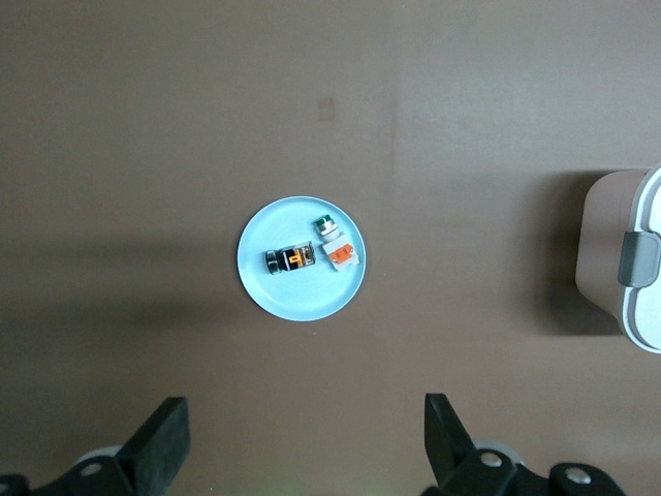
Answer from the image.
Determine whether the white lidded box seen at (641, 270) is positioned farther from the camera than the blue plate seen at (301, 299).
No
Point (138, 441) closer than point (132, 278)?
Yes
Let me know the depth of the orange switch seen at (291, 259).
Depth: 56.0 centimetres.
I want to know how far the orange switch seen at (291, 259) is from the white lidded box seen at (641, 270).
They're about 42.3 centimetres apart.
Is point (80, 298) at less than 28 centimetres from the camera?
No
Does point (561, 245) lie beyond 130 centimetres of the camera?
No
